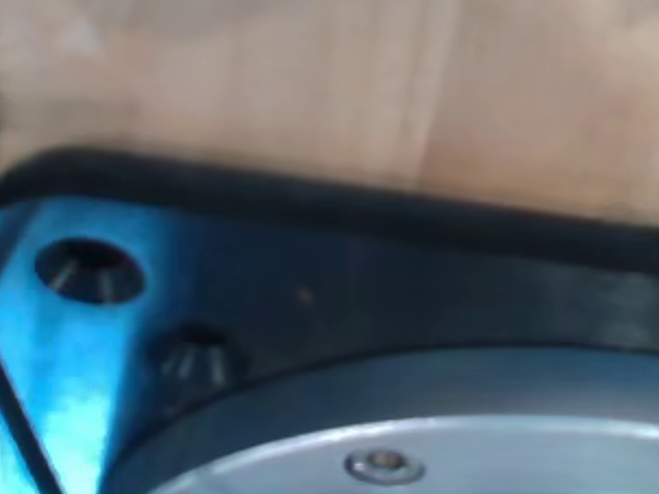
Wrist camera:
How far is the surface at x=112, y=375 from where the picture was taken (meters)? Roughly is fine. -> 0.15
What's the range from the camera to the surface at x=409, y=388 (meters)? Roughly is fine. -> 0.14
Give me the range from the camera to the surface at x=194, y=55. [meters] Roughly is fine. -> 0.12
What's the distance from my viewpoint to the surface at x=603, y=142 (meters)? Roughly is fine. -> 0.12
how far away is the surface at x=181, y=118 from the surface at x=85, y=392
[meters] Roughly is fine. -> 0.04
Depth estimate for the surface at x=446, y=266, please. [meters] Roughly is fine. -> 0.13
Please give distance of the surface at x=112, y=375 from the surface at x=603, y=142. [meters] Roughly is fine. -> 0.06
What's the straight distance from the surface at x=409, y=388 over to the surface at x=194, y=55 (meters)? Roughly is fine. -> 0.04
